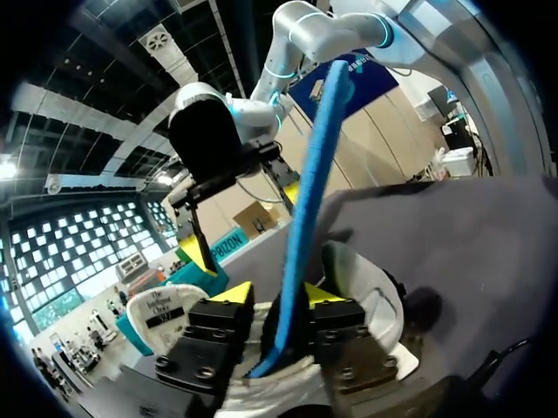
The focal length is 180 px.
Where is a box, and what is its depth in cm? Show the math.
Position in the image: (255, 219)
Opposite edges: (243, 230), (268, 211)
Size in pixels = sqrt((268 - 243)**2 + (230 - 211)**2) = 31 px
Actual size ~ 26.5 cm
Depth = focal length * actual size / size in pixels = 180 * 26.5 / 31 = 153.9 cm
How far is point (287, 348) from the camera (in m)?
0.085
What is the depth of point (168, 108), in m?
5.086
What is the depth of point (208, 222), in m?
2.402
